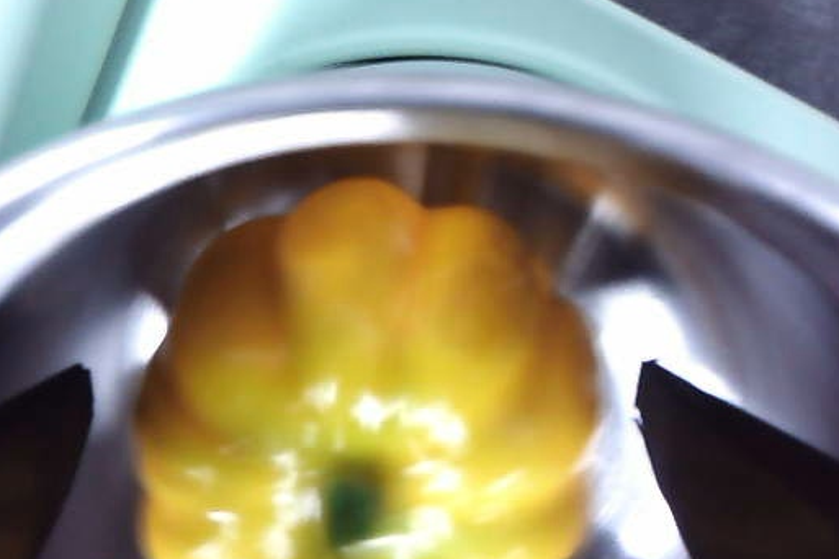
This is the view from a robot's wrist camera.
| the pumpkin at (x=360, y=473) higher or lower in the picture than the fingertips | lower |
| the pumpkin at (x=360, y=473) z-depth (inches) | 4.4 |
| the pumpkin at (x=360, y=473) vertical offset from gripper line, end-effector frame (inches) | 0.2 down |
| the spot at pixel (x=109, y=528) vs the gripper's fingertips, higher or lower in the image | lower |
